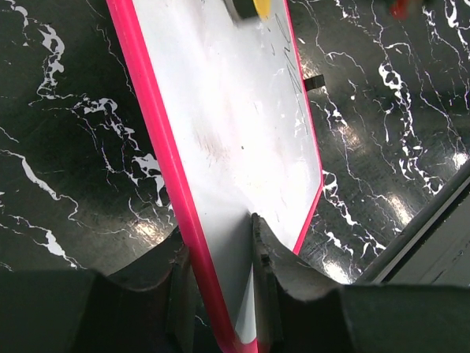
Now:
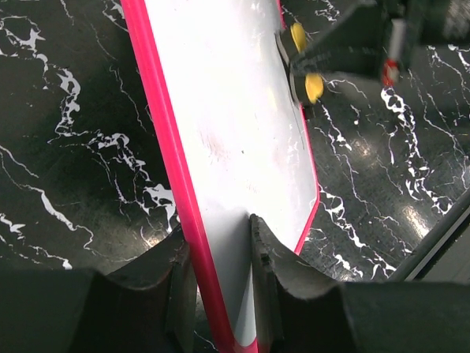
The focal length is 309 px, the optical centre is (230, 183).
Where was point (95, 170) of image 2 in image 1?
[81, 137]
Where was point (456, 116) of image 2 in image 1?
[452, 96]
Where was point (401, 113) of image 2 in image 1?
[398, 90]
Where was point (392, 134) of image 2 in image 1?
[388, 111]
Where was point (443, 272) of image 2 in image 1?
[430, 252]
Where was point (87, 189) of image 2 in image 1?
[72, 156]
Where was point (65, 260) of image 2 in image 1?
[48, 231]
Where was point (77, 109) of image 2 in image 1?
[61, 70]
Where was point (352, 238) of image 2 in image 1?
[345, 215]
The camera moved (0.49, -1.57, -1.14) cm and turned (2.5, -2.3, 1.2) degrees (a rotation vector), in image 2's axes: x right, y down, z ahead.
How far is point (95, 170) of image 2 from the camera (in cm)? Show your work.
Same point in image 1: (81, 137)
Lens distortion: small
Corrected for the turn = (81, 137) rotated by (-2.5, 2.3, -1.2) degrees = (96, 154)
Parallax in y = 154 - 170 = -16 px
Pixels from centre = 154 - 183 = -29 px
Depth = (focal length * move down - pixels from centre * move ahead) / parallax = (309 * (-1.57) - (-29) * (-1.14)) / (-16) = (-485.13 - 33.06) / (-16) = -518.19 / (-16) = 32.4 cm
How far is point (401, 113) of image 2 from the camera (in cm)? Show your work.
Same point in image 1: (398, 90)
Lens distortion: small
Corrected for the turn = (398, 90) rotated by (-2.5, 2.3, -1.2) degrees = (410, 99)
Parallax in y = 99 - 113 = -14 px
Pixels from centre = 99 - 183 = -84 px
Depth = (focal length * move down - pixels from centre * move ahead) / parallax = (309 * (-1.57) - (-84) * (-1.14)) / (-14) = (-485.13 - 95.76) / (-14) = -580.89 / (-14) = 41.5 cm
